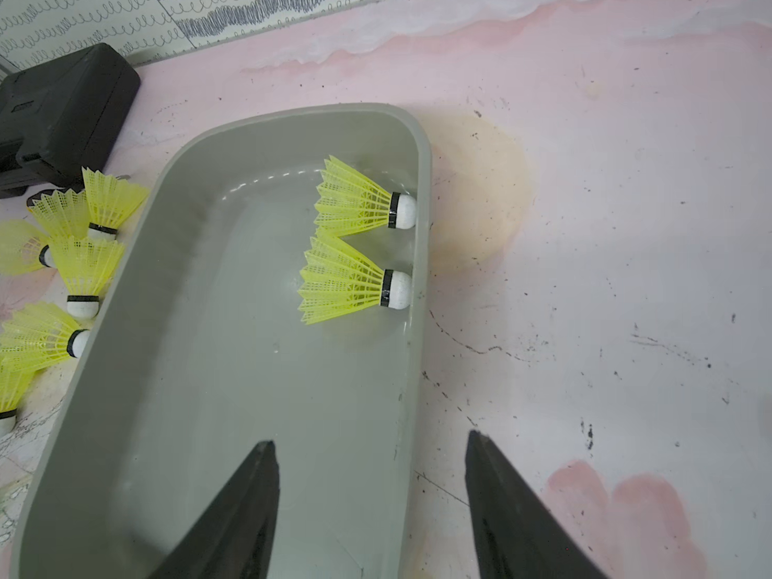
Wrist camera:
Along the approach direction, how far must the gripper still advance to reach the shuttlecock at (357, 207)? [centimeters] 19.0 centimeters
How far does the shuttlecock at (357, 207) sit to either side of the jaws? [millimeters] left by 10 millimeters
